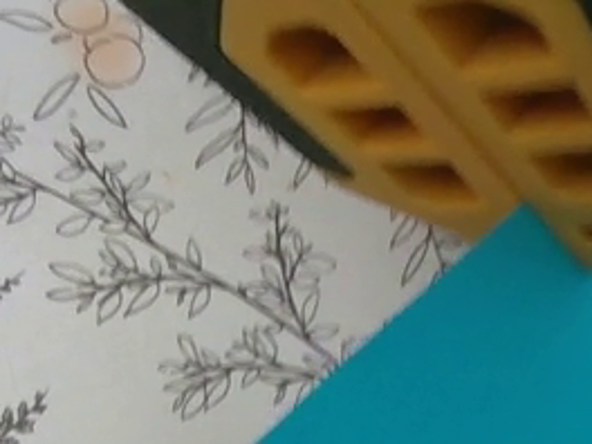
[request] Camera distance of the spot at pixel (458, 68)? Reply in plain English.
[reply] Somewhere near 3.3 in.
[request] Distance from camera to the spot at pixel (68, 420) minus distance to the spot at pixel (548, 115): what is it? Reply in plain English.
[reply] by 1.5 in
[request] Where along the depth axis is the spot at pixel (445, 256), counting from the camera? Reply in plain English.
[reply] Around 5.5 in.
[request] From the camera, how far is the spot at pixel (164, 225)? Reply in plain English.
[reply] Looks like 5.5 in.
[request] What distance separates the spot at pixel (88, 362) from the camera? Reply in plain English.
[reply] Roughly 5.2 in from the viewpoint.
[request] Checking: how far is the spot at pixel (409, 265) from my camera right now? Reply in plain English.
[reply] Estimated at 5.5 in.
